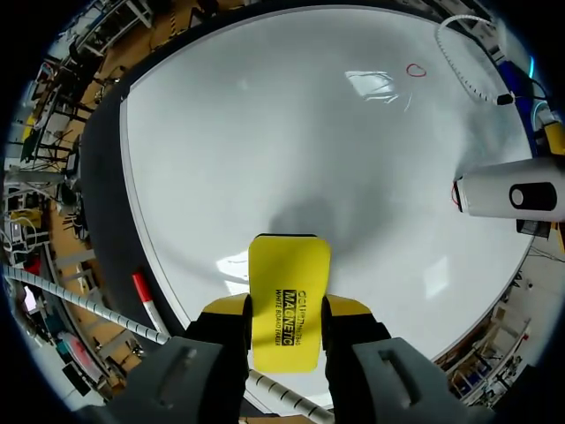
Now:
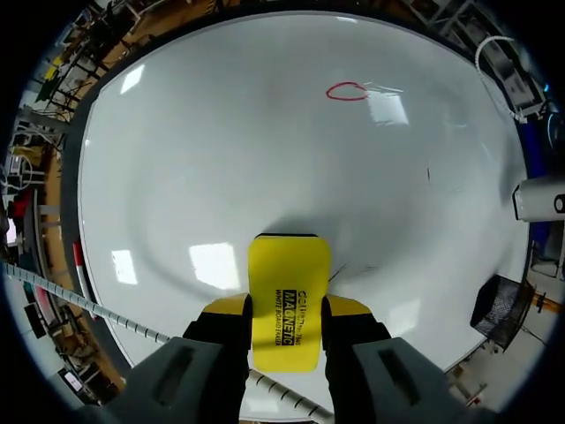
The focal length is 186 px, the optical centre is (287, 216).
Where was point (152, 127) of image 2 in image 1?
[267, 94]
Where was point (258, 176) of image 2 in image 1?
[398, 129]
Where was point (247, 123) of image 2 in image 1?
[373, 91]
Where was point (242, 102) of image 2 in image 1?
[360, 75]
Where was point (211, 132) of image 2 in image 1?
[348, 97]
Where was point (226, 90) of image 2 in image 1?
[340, 65]
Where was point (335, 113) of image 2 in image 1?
[417, 85]
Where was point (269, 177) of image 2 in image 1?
[405, 130]
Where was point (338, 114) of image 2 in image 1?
[419, 86]
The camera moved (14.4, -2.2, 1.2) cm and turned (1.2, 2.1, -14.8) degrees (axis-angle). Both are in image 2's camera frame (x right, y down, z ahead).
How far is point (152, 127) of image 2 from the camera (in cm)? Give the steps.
Match in image 1: (267, 94)
Lens distortion: too large to triangulate
Depth by eye ≈ 13.8 cm
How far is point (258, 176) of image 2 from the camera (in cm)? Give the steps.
Match in image 1: (398, 129)
Lens distortion: too large to triangulate
Depth by eye ≈ 13.8 cm
